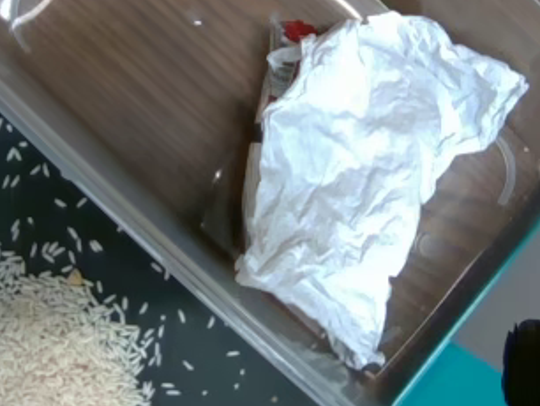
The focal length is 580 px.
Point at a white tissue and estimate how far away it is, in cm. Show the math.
Position in the image: (399, 101)
Opposite edges: (261, 125), (420, 209)
Size in pixels = √((420 - 261)² + (209 - 125)²) = 180 px
Physical size ≈ 8.0 cm
Distance = focal length · physical size / size in pixels = 580 · 8.0 / 180 = 25.8 cm
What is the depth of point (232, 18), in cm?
30.8
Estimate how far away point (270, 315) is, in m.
0.236
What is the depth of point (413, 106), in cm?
27.5
